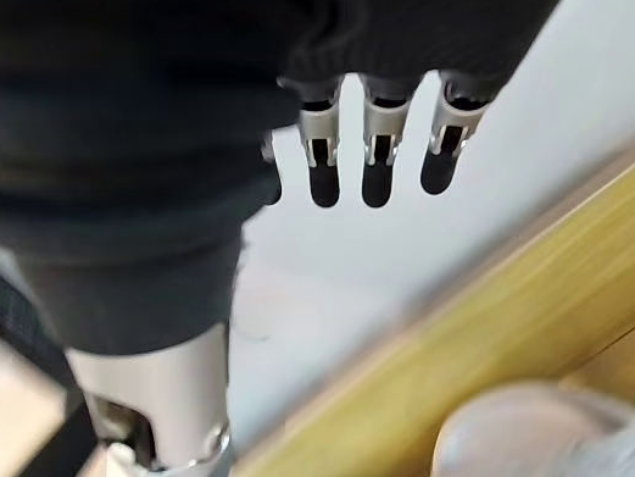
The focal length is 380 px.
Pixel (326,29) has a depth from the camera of 0.056 m.
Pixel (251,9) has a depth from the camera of 0.047 m.
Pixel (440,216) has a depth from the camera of 0.172 m.
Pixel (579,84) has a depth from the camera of 0.167 m.
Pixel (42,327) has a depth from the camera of 0.157 m.
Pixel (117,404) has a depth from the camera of 0.063 m.
